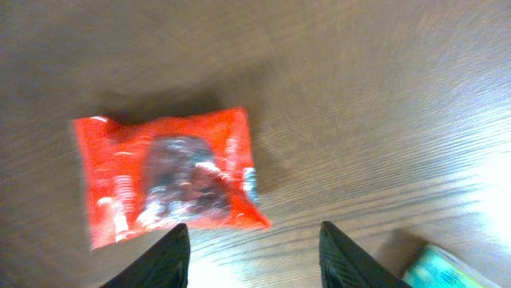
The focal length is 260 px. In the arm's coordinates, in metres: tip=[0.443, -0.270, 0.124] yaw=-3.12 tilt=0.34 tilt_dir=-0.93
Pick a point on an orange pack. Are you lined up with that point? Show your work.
Orange pack: pixel (169, 170)
Spot straight below the gripper: (285, 158)
Offset right in the picture ~ -0.086 m
Offset up in the picture ~ -0.007 m
Picture right, in the arm's axes = (cos(yaw), sin(yaw)) = (cos(-3.12), sin(-3.12)) = (-1.000, -0.022)
Picture up, in the arm's axes = (-sin(yaw), cos(yaw)) = (0.022, -1.000)
Move = offset right * picture right + offset up * picture up = -0.086 * (-1.000, -0.022) + (-0.007) * (0.022, -1.000) = (0.086, 0.009) m
Goal = tip + move = (0.443, -0.270) + (0.086, 0.009) = (0.529, -0.261) m
Length of the move = sqrt(0.086**2 + 0.009**2) = 0.086 m
Lined up (within 0.02 m)? 0.086 >= 0.02, so no
